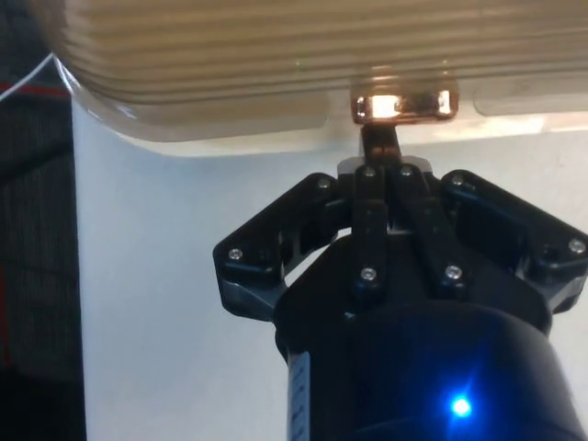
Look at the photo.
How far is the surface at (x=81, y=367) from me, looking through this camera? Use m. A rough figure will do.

1.54m

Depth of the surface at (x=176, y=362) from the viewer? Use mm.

545mm

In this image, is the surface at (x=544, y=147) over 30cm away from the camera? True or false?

true

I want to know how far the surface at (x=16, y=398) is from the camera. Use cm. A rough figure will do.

159cm

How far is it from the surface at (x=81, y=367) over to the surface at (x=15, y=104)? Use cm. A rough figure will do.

71cm

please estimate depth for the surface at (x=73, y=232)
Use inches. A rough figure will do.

55in

